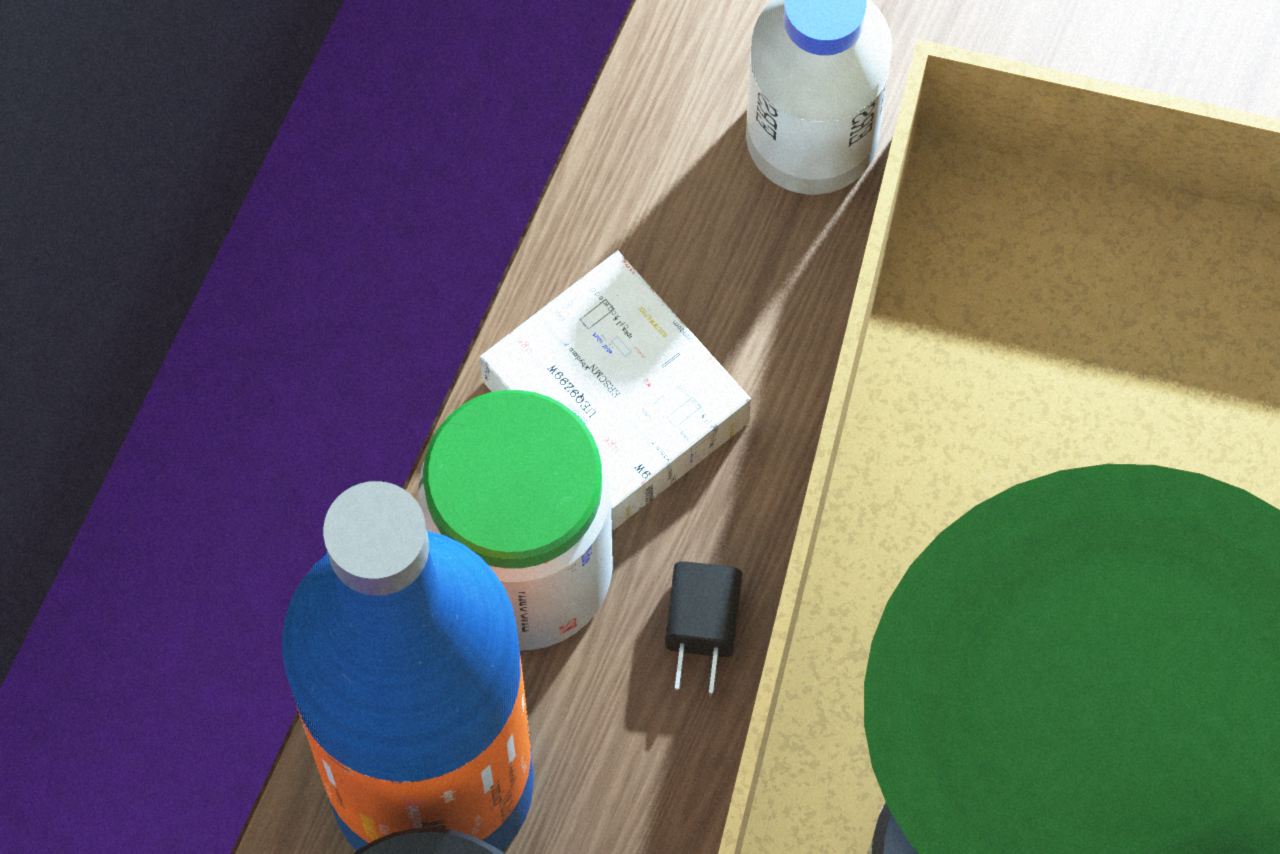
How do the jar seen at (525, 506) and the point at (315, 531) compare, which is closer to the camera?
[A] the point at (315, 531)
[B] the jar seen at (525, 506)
B
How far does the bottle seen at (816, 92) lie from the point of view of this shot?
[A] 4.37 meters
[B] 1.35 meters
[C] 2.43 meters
B
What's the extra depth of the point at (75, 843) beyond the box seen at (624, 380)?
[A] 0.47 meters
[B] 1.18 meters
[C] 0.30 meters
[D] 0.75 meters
D
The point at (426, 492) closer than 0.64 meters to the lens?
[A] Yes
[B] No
B
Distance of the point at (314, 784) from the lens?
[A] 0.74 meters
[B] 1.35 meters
B
